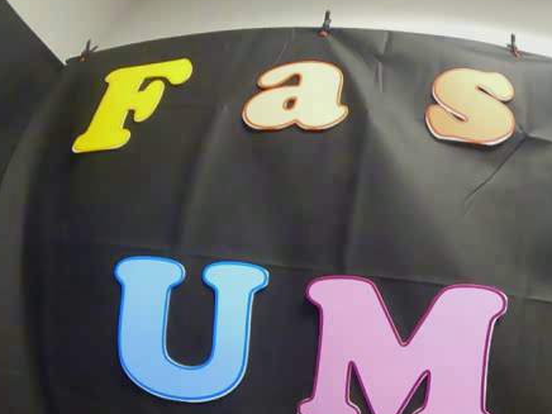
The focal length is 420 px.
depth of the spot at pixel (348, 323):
68.0 cm
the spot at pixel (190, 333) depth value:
75.7 cm
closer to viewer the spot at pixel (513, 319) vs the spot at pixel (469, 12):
the spot at pixel (513, 319)
